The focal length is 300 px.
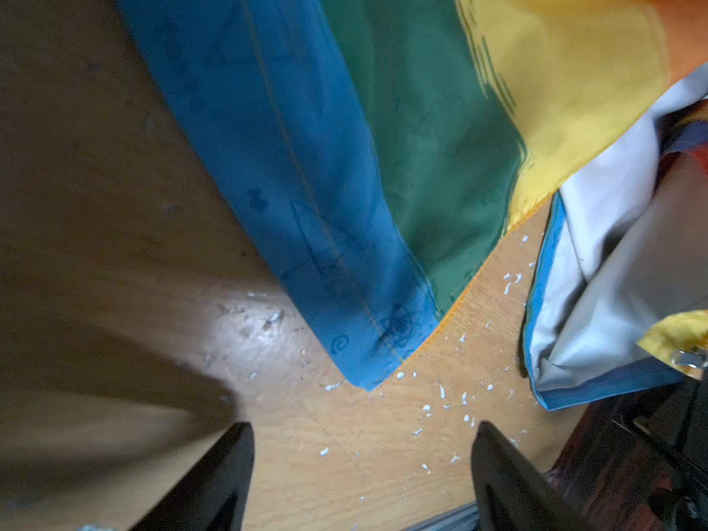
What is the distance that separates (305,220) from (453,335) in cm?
11.8

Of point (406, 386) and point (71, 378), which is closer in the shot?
point (71, 378)

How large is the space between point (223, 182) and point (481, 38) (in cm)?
8.4

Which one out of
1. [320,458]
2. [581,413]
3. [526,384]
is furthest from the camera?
[581,413]

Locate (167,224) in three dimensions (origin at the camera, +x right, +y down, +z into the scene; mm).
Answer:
(-44, -9, 71)

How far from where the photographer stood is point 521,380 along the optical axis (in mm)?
264

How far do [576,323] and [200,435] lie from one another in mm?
284

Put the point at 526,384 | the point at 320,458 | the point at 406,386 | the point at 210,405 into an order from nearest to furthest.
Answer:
the point at 210,405
the point at 320,458
the point at 406,386
the point at 526,384

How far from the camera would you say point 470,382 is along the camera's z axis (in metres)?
0.204

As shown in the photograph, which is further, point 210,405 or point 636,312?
point 636,312

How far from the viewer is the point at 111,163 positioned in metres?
0.062

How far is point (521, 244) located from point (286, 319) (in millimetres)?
148

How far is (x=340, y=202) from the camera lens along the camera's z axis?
0.297 feet

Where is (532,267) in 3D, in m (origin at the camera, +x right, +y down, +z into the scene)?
(0.120, 0.002, 0.197)

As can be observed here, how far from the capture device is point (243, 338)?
0.303ft

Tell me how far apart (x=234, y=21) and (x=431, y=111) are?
5.8 cm

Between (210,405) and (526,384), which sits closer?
(210,405)

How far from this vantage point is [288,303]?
98 millimetres

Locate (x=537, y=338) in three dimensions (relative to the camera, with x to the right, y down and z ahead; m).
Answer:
(0.151, 0.056, 0.243)

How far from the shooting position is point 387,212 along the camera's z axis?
10.2 centimetres

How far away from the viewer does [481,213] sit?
0.360 feet

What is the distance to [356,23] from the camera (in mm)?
74

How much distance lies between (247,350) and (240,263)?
2.8cm
